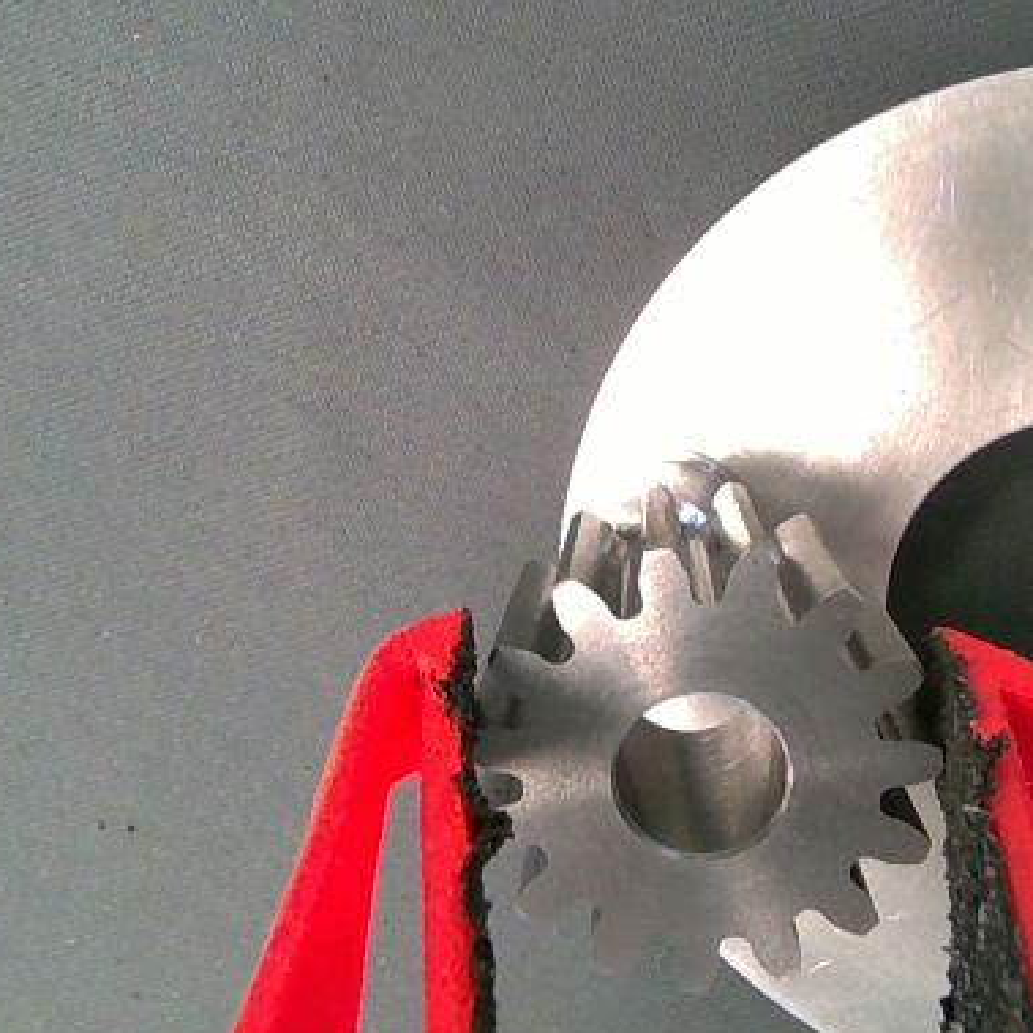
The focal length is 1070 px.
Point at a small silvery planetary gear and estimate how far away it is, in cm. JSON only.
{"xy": [699, 759], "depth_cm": 9.8}
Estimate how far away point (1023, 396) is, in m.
0.129
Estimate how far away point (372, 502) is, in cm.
15.2
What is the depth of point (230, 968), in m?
0.164
